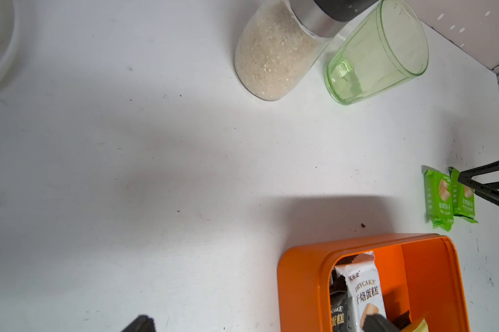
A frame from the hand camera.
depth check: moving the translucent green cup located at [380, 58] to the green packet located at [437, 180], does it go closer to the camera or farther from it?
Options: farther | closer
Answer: farther
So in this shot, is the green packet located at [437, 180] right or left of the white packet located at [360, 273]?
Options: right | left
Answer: right
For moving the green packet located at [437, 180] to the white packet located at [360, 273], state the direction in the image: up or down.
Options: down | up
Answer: down
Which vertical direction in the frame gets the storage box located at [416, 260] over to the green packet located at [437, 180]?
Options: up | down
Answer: up
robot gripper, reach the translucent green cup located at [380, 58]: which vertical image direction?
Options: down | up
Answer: up
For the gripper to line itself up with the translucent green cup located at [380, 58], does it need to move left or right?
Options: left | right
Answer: right
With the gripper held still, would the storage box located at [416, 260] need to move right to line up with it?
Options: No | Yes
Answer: No
